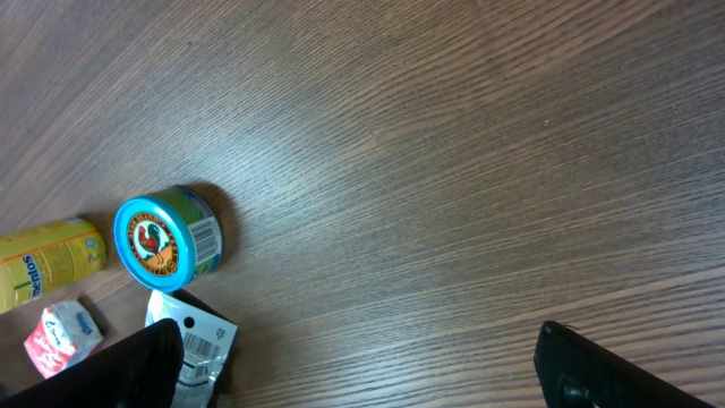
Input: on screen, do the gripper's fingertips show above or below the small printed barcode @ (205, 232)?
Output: Below
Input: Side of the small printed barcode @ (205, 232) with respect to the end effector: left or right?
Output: left
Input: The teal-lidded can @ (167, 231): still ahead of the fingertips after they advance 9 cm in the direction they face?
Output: Yep
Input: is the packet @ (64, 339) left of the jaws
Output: Yep
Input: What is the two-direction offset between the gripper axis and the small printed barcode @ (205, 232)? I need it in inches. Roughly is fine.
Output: 4 left, 2 down
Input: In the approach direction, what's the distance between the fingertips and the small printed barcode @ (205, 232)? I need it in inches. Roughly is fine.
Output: 6
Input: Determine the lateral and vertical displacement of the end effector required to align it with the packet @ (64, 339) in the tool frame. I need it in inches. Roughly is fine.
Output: 11 left, 7 down
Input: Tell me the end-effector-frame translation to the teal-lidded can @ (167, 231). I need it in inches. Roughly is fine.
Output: 5 left, 2 down, 6 forward
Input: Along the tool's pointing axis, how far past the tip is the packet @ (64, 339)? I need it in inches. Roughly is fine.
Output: 7
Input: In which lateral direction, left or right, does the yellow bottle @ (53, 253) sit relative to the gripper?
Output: left
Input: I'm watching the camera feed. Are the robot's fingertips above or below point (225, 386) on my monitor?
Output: Above
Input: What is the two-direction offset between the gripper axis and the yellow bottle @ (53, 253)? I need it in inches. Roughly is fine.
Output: 10 left, 3 down
